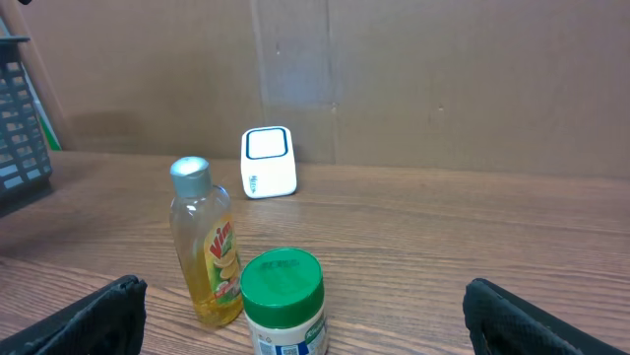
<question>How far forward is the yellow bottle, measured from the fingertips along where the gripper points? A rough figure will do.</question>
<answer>roughly 154 millimetres</answer>
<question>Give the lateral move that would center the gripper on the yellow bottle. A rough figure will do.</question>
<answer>left 93 millimetres</answer>
